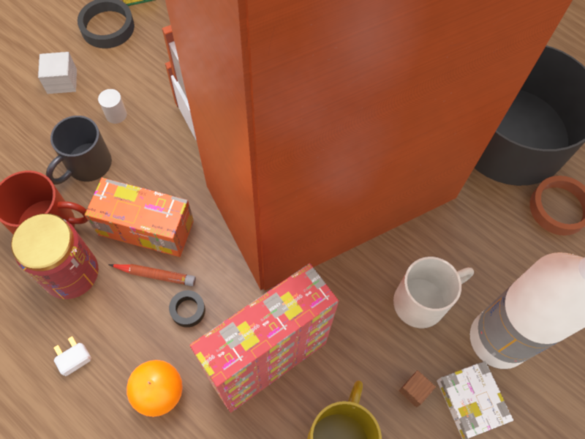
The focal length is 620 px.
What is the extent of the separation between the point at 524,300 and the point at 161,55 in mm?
742

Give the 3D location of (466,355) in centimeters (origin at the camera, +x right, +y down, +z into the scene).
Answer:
(25.2, 19.7, 90.0)

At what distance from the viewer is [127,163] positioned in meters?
1.018

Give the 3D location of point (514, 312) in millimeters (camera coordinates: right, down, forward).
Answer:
(265, 111, 745)

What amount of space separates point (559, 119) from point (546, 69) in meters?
0.092

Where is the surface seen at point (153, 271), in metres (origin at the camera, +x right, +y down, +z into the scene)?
(-0.207, 0.078, 0.926)

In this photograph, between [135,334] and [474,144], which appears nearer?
[474,144]

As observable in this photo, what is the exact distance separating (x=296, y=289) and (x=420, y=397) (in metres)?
0.267

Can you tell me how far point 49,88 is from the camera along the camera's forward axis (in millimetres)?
1057

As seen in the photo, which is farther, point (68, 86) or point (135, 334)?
point (68, 86)

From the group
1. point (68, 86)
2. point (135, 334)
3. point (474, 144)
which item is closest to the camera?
point (474, 144)

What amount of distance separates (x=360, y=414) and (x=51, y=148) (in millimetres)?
647

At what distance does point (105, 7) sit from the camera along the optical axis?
113.9 cm

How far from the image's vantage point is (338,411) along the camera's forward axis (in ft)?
2.732

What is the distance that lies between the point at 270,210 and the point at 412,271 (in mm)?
295

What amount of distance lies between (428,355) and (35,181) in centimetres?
63.0

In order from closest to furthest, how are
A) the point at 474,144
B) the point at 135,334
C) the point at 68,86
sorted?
1. the point at 474,144
2. the point at 135,334
3. the point at 68,86

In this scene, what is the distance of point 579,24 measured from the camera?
3.807 ft

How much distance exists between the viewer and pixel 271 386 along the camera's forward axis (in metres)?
0.876

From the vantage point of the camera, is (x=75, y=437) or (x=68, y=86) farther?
(x=68, y=86)

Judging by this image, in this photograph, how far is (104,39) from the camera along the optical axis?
1.092 m

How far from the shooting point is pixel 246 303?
0.925 m

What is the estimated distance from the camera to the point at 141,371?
32.30 inches
